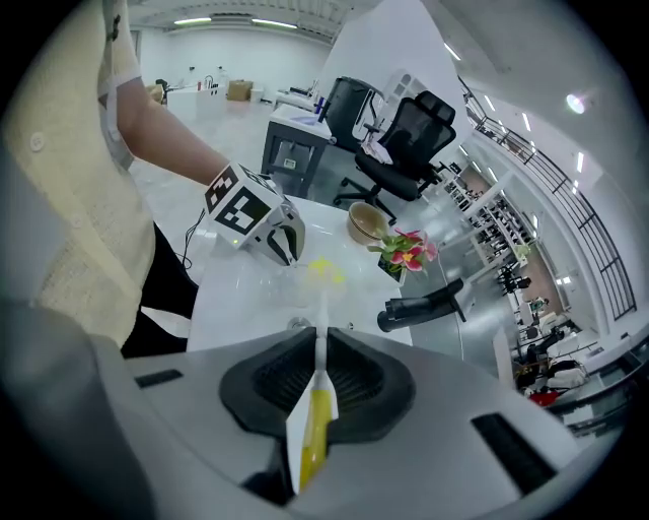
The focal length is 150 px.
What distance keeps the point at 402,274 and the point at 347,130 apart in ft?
8.514

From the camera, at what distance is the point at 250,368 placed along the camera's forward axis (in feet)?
0.172

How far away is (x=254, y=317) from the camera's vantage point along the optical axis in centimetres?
21.7

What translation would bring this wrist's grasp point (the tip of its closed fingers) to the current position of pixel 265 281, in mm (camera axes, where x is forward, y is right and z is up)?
(146, -95, 5)

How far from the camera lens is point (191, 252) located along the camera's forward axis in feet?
2.872

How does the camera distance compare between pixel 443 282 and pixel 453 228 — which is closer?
pixel 443 282

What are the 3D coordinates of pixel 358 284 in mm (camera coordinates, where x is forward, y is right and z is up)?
(321, 73, -66)

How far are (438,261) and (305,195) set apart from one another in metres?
1.754

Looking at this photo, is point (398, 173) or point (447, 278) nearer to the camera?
point (398, 173)

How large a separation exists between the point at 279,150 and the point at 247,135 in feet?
4.623

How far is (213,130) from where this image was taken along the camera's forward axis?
1699 millimetres

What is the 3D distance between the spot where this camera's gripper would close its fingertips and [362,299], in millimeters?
221

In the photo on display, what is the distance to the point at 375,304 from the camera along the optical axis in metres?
0.309

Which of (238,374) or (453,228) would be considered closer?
(238,374)

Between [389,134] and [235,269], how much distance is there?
1.493m

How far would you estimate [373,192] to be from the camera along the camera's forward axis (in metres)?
1.212

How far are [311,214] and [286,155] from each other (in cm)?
110.9

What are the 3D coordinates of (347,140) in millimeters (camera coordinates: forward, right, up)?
(2114, 368, 1822)

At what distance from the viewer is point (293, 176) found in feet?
3.567

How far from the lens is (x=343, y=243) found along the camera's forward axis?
0.369 meters

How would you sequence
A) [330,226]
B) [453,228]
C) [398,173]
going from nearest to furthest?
[330,226], [398,173], [453,228]

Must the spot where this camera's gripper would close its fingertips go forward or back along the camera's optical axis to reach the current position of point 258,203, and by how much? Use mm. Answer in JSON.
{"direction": "forward", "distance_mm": 58}

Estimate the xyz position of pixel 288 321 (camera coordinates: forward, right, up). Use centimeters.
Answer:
(23.4, -5.8, -10.9)

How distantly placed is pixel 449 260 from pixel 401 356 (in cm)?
245.4

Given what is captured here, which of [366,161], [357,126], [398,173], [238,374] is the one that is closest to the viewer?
[238,374]

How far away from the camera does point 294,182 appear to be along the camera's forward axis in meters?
1.283

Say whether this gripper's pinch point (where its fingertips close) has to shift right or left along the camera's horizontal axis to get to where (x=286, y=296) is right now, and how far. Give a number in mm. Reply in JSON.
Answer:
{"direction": "left", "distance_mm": 58}
